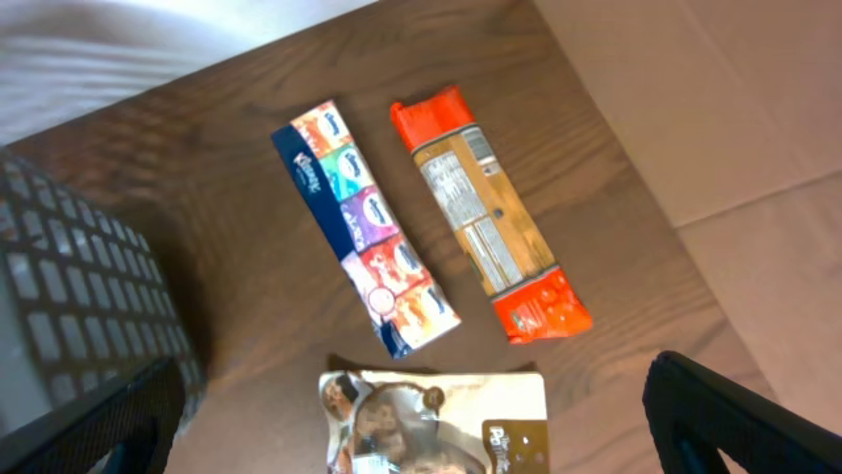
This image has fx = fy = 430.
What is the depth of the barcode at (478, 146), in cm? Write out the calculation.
Physical span ≈ 3.6 cm
Edges: (470, 130), (485, 157)
Apparent span = √((485 − 470)² + (157 − 130)²) = 31 px
Distance from the camera = focal length × physical span / apparent span = 430 × 3.6 / 31 = 49.9 cm
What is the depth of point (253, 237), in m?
0.470
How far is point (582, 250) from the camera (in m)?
0.486
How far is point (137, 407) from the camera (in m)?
0.080
